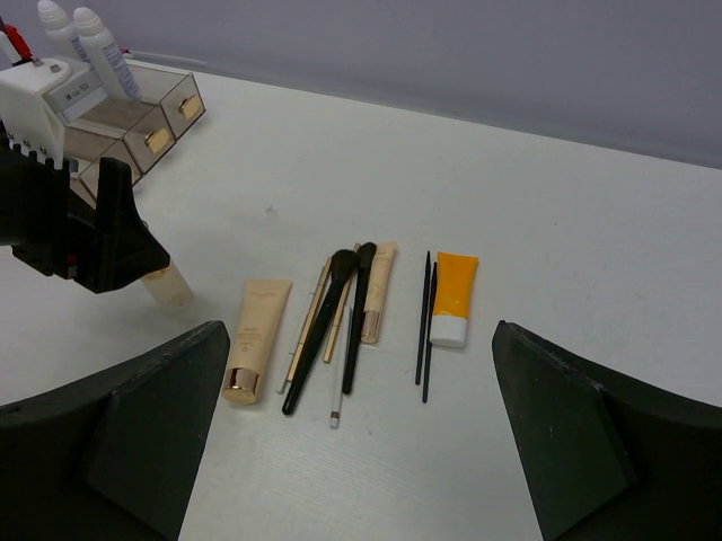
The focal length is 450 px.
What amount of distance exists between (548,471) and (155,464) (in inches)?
3.58

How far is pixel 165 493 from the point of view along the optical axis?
0.341 ft

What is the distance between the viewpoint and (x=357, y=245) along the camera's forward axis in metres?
0.522

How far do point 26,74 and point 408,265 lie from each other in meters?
0.370

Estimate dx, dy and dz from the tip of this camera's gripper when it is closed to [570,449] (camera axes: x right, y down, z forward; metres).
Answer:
(0.045, 0.017, -0.056)

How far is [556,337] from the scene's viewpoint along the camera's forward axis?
1.451 feet

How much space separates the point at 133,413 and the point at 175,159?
2.013ft

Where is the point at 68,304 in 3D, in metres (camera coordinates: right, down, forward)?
(-0.325, 0.040, 0.495)

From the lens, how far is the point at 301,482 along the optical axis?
376 mm

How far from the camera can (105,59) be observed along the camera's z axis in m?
0.617

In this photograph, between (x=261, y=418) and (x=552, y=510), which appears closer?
(x=552, y=510)

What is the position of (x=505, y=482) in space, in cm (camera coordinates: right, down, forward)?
(12.4, 17.9, 36.8)

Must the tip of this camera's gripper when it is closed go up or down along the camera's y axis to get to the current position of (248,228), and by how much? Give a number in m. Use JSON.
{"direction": "up", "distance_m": 0.071}

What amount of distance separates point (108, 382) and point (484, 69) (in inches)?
25.96

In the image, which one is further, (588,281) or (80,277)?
(588,281)

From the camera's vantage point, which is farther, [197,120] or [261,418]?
[197,120]

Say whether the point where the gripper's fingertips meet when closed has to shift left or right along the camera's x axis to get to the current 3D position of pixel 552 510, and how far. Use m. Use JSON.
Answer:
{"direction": "right", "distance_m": 0.046}

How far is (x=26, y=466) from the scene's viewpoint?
0.062 meters

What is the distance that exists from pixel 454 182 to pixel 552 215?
12.8cm

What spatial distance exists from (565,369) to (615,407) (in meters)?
0.021

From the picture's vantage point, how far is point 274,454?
0.390m

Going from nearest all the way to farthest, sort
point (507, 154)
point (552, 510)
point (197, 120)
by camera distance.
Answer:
point (552, 510), point (507, 154), point (197, 120)

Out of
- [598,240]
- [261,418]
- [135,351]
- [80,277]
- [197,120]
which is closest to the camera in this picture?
[80,277]

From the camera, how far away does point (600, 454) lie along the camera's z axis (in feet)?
0.265

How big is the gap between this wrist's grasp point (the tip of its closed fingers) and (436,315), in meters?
0.311

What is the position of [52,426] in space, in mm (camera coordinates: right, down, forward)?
(-47, 24, 68)

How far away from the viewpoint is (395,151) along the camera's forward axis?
2.037 ft
